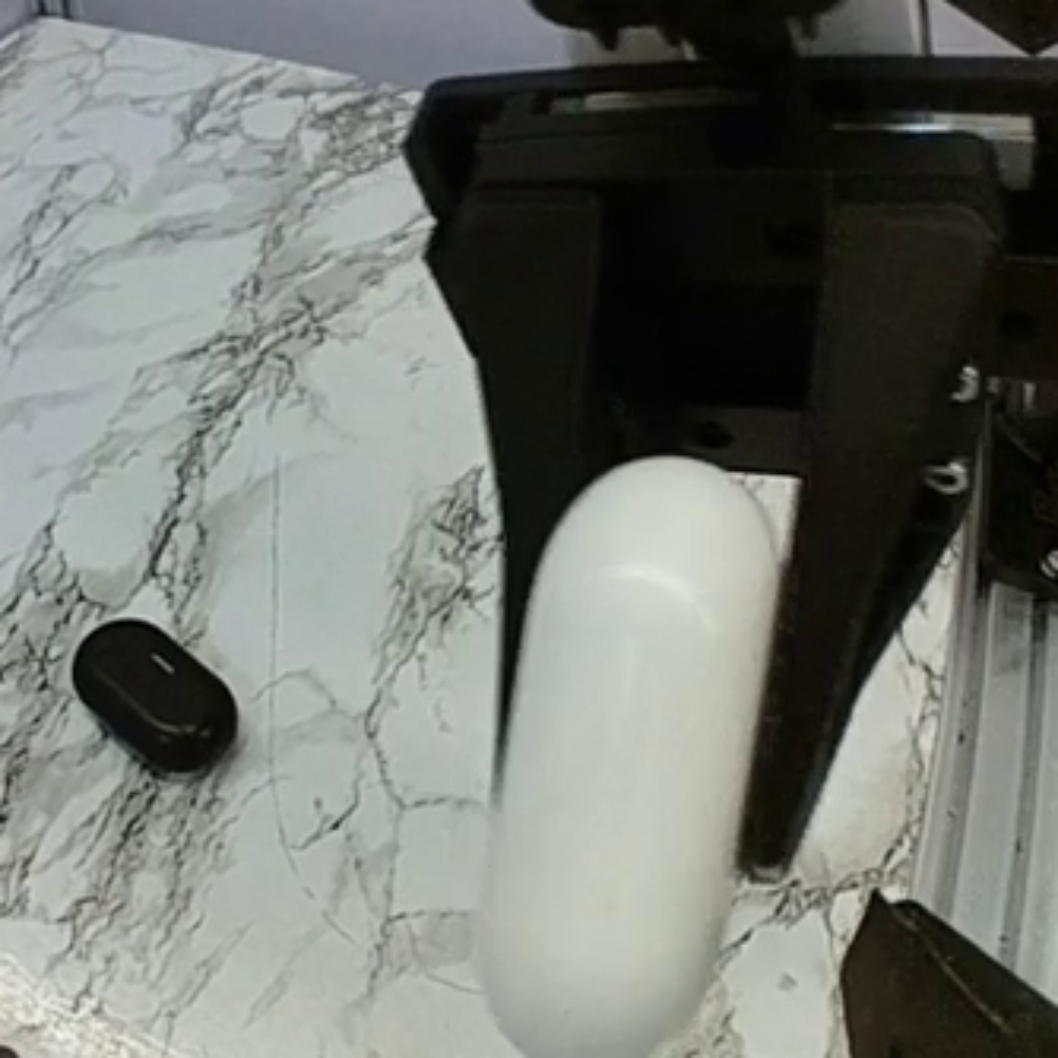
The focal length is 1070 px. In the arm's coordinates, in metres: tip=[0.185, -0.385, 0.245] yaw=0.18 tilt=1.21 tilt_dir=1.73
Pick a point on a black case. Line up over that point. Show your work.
Black case: pixel (153, 698)
Going straight down, the gripper lands: below the image
Gap right in the image ≈ -0.075 m
Gap up in the image ≈ 0.154 m
Image right, in the arm's axes = (cos(yaw), sin(yaw)) = (cos(0.18), sin(0.18)) = (0.984, 0.179)
Image up, in the arm's axes = (-sin(yaw), cos(yaw)) = (-0.179, 0.984)
Move = gap right · image right + gap up · image up = -0.075 · (0.984, 0.179) + 0.154 · (-0.179, 0.984) = (-0.101, 0.138) m
Goal = tip + move = (0.185, -0.385) + (-0.101, 0.138) = (0.084, -0.247) m
Length of the move = √((-0.101)² + 0.138²) = 0.171 m
Lined up before the move (within 0.02 m)? 0.171 ≥ 0.02, so no
